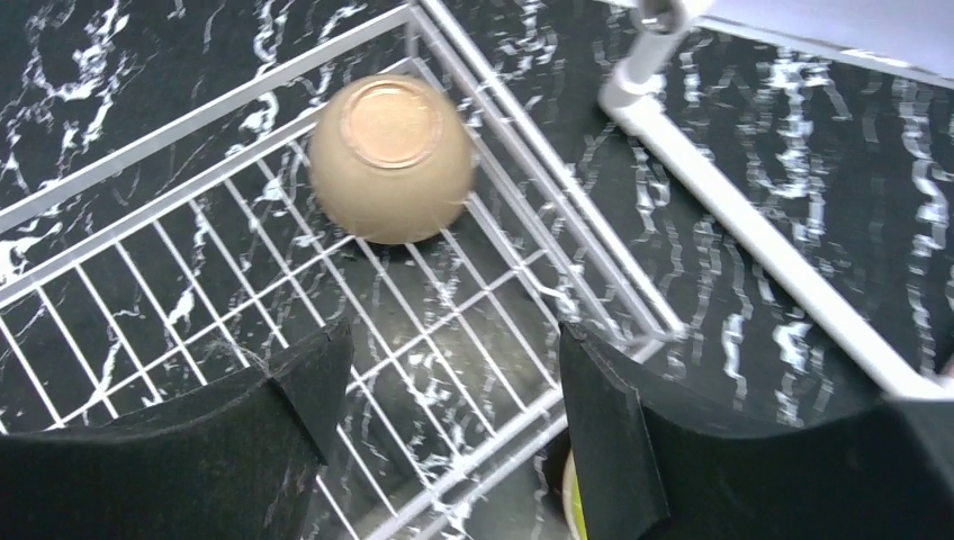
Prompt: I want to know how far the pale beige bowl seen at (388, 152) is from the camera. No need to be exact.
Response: about 29 centimetres

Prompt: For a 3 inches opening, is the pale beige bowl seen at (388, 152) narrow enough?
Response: no

